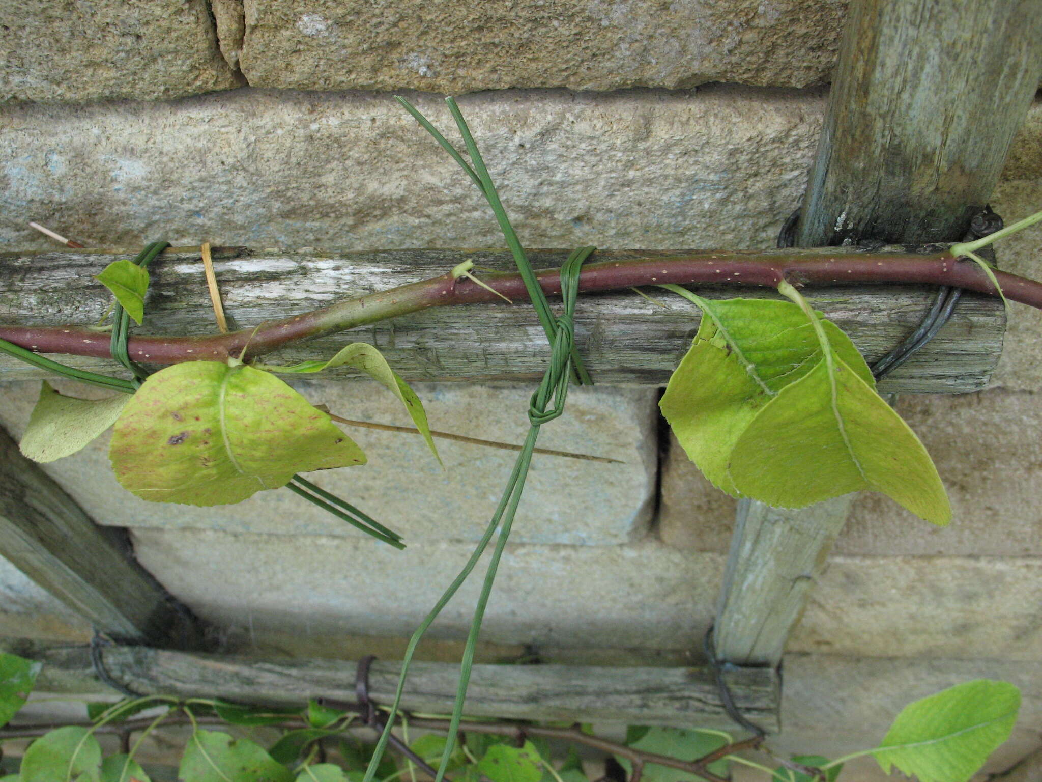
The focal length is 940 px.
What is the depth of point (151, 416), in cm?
28.0
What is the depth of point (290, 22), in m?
0.33
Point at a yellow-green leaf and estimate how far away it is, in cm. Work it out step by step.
Location: (221, 436)
Endpoints: (113, 438), (344, 434)
Span in pixels = √((344 − 113)² + (438 − 434)²) = 231 px
Real span ≈ 7.0 cm
Depth = focal length × real span / span in pixels = 940 × 7.0 / 231 = 28.5 cm
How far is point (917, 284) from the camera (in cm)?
30.0
